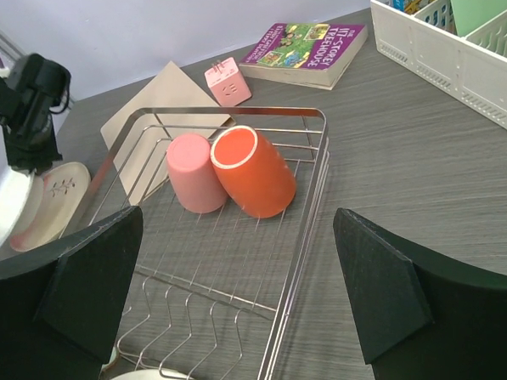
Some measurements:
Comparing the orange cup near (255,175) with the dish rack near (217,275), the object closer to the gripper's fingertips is the orange cup.
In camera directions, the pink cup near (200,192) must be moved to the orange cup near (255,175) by 66 millimetres to the right, 21 millimetres up and 58 millimetres back.
